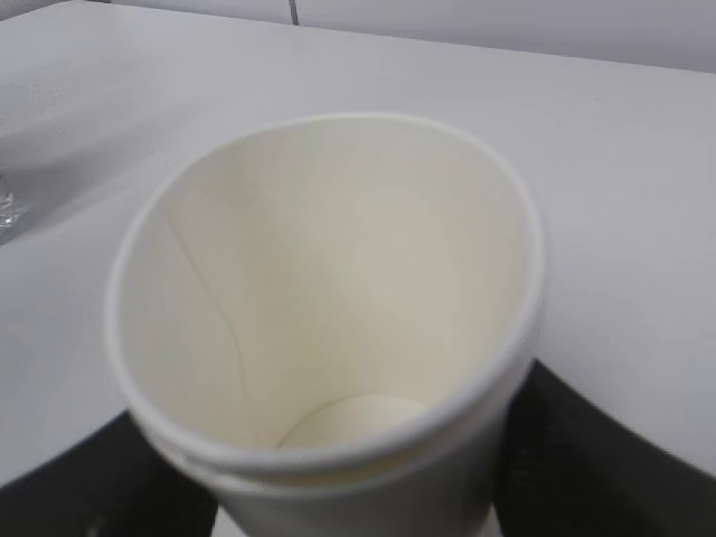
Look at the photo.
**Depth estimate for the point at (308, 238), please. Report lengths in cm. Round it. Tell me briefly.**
Roughly 13 cm from the viewpoint.

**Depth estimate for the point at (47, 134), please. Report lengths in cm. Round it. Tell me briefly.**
Roughly 36 cm from the viewpoint.

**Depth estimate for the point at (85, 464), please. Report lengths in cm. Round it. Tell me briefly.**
Roughly 7 cm from the viewpoint.

